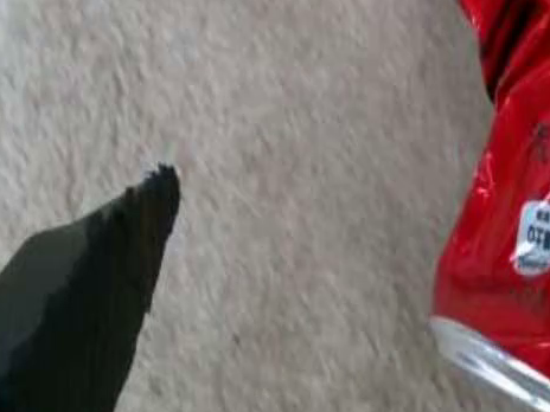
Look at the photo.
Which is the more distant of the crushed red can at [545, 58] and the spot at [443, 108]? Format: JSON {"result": "spot at [443, 108]"}
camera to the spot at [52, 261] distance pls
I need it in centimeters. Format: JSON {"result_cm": 9.5}
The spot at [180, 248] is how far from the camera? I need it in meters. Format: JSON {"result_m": 0.210}
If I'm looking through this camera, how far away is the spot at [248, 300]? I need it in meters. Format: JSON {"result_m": 0.198}
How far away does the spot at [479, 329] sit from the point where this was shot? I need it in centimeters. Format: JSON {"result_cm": 11.9}
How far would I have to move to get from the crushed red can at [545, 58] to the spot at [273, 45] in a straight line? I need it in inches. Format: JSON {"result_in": 4.0}
